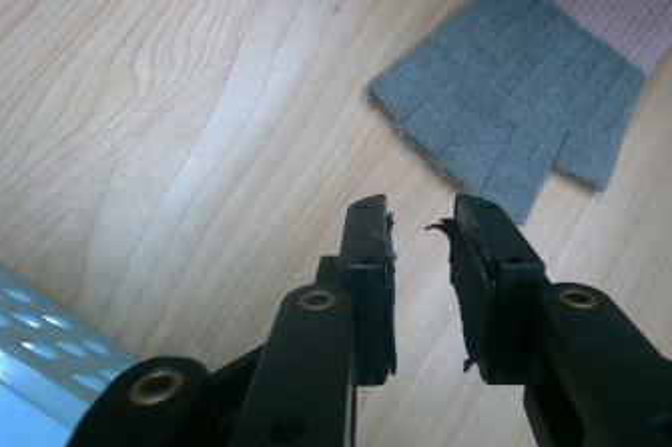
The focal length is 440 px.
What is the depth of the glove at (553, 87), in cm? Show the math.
Physical span ~ 10.6 cm
Opposite edges: (436, 31), (626, 122)
Span in the image = sqrt((626 - 436)**2 + (122 - 31)**2) = 211 px
Distance from the camera = focal length * physical span / span in the image = 440 * 10.6 / 211 = 22.1 cm
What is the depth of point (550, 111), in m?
0.211
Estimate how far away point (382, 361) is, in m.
0.087
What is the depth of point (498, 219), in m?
0.097
